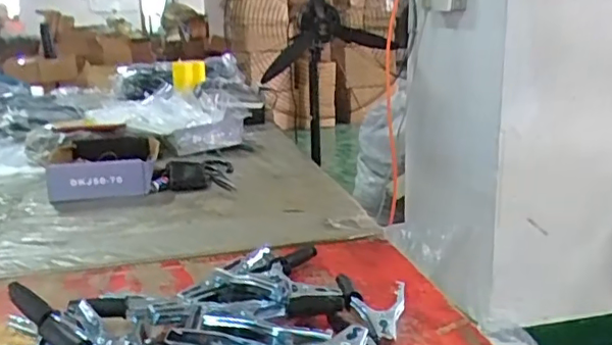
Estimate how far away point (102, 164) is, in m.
1.21
